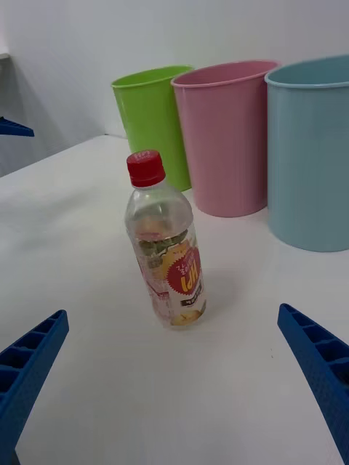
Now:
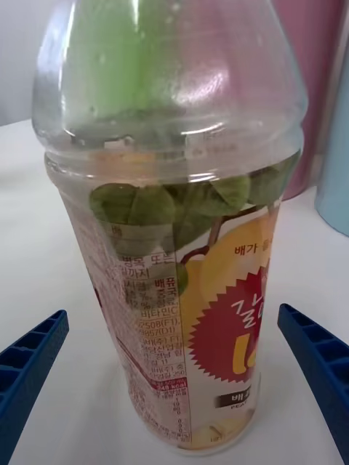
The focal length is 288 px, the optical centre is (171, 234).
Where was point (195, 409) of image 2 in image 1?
[173, 305]
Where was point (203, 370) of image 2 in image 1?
[173, 289]
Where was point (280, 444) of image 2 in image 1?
[212, 326]
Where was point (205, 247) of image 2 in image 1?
[165, 252]
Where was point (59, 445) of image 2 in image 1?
[125, 327]
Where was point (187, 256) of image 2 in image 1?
[161, 254]
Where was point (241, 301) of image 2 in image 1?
[178, 266]
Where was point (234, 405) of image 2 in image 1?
[188, 305]
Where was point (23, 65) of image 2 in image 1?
[74, 99]
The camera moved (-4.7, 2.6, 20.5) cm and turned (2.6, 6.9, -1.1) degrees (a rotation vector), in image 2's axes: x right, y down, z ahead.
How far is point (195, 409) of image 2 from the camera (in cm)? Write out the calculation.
Match in image 1: (173, 305)
Lens distortion: small
With the camera's turn undone = (173, 305) rotated by (-2.6, -6.9, 1.1) degrees = (136, 319)
Parallax in y = 319 − 409 = -90 px
Pixels from centre = 319 − 234 = 85 px
Depth = (focal length × move down − pixels from centre × move ahead) ÷ parallax = (288 × 2.6 − 85 × 20.5) ÷ (-90) = (748.8 − 1742.5) ÷ (-90) = -993.7 ÷ (-90) = 11.0 cm
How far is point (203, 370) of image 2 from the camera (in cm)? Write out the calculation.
Match in image 1: (173, 289)
Lens distortion: small
With the camera's turn undone = (173, 289) rotated by (-2.6, -6.9, 1.1) degrees = (137, 303)
Parallax in y = 303 − 370 = -67 px
Pixels from centre = 303 − 234 = 69 px
Depth = (focal length × move down − pixels from centre × move ahead) ÷ parallax = (288 × 2.6 − 69 × 20.5) ÷ (-67) = (748.8 − 1414.5) ÷ (-67) = -665.7 ÷ (-67) = 9.9 cm
